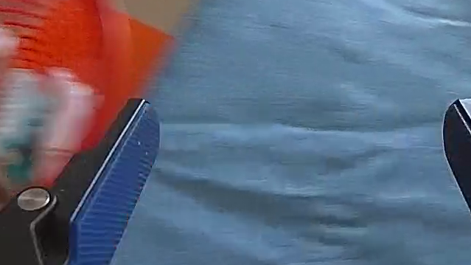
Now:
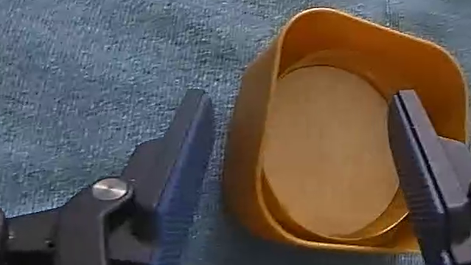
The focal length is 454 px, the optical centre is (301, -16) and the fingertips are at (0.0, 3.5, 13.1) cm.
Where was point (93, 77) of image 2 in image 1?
[417, 75]
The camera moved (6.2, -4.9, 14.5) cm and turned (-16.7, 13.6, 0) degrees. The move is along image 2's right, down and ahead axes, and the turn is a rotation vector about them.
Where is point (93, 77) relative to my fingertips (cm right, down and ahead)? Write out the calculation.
Match in image 1: (417, 75)
Lens distortion: too large to triangulate
Estimated depth ≈ 11.6 cm
Right of the camera ≈ -5.8 cm
Down from the camera ≈ 2.6 cm
From the fingertips = (right, down, depth) − fingertips = (-5.8, 2.6, 11.6) − (0.0, 3.5, 13.1) = (-5.8, -0.9, -1.5) cm
Between the fingers? no
